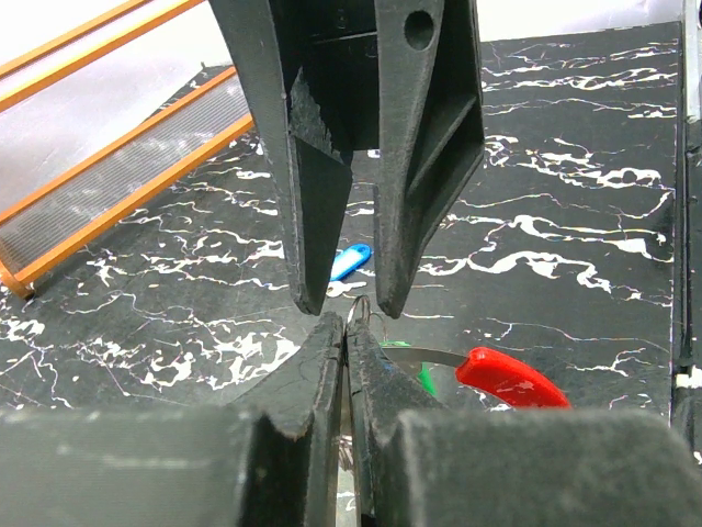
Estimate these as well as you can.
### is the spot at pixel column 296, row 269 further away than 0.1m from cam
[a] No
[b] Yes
b

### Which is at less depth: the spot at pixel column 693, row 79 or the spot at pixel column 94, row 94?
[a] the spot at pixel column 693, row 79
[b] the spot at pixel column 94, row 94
a

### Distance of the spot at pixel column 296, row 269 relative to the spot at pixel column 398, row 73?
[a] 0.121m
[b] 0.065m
b

